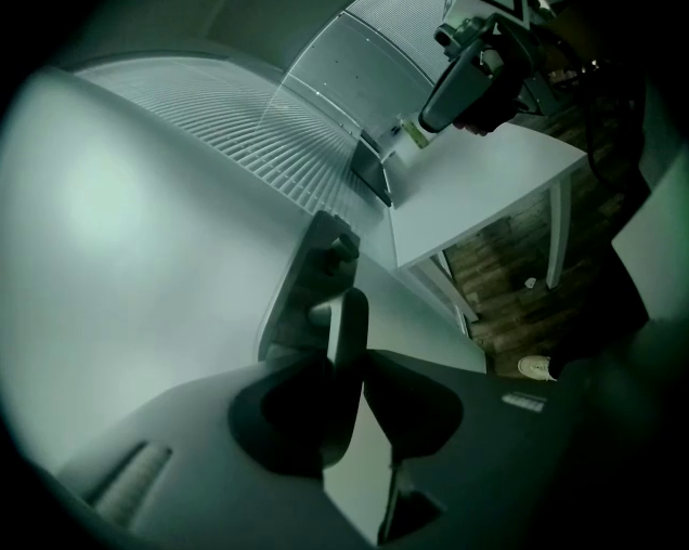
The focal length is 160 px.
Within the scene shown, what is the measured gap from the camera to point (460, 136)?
1.524 ft

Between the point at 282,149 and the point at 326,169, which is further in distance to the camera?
the point at 326,169

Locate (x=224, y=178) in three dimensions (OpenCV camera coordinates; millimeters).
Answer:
(-211, -170, 223)

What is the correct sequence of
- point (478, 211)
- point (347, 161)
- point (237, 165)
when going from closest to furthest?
1. point (237, 165)
2. point (478, 211)
3. point (347, 161)

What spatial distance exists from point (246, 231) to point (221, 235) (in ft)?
0.126

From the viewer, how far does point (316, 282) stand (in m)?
0.138

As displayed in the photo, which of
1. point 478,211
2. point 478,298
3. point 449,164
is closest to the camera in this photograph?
point 478,211

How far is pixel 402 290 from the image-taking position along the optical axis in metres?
0.449

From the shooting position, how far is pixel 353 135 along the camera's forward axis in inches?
40.89

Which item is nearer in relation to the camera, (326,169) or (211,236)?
(211,236)

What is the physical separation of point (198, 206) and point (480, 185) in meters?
0.618

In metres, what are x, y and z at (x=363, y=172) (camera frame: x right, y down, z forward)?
(0.073, -0.394, 0.563)

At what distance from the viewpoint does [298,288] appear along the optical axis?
0.129 meters

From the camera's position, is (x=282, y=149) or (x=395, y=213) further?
(x=395, y=213)

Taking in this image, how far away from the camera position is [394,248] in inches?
20.87

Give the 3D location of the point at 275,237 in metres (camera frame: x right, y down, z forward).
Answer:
(-0.114, -0.062, 0.255)

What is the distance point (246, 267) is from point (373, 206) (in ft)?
1.731

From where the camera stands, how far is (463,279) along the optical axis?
3.146 feet

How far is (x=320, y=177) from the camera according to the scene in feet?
1.457

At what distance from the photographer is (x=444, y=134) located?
0.569 meters

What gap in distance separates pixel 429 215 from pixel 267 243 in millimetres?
457

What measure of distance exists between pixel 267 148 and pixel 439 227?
0.509 m

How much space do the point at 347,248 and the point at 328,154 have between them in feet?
2.137
